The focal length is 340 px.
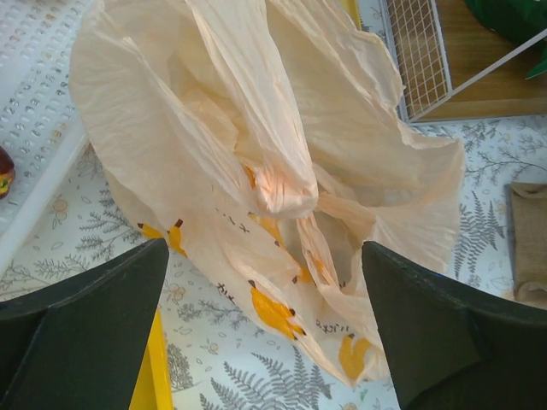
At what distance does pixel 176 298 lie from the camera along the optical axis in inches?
13.16

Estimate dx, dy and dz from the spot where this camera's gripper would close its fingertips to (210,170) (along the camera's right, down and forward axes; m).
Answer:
(-0.026, -0.036, 0.012)

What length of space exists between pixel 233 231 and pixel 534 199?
14.39 inches

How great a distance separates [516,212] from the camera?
0.40m

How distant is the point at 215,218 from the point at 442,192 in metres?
0.16

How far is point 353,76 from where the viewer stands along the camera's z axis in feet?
0.79

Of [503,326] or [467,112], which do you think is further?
[467,112]

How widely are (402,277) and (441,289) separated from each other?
17 millimetres

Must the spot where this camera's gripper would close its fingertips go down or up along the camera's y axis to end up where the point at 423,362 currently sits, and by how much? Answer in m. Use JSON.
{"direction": "down", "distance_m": 0.025}

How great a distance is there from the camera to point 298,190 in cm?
13.0

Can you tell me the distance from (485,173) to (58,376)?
0.48m

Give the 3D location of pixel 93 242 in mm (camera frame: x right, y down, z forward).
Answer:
(-170, 33, 327)

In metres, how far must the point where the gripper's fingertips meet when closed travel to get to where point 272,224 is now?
0.20

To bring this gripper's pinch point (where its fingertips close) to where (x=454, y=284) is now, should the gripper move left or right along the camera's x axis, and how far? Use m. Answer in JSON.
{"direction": "right", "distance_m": 0.054}

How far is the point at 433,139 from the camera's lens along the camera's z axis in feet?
0.77

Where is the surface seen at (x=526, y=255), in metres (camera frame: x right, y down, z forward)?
(0.311, 0.057, 0.395)

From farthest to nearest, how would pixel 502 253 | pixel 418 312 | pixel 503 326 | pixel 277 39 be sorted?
pixel 502 253
pixel 277 39
pixel 418 312
pixel 503 326

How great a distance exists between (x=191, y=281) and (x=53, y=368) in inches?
10.64

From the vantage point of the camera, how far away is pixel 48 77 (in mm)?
332

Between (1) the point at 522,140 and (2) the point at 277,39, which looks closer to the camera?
(2) the point at 277,39

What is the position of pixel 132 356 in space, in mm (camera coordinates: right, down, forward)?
(-46, 51, 115)

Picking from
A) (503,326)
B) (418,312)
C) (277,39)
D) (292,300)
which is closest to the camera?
(503,326)

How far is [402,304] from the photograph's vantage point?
10.7cm

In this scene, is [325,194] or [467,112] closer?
[325,194]

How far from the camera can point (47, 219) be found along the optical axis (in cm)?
32.2

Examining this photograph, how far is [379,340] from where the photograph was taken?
0.24m

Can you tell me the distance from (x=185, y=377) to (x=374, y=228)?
23.3 cm
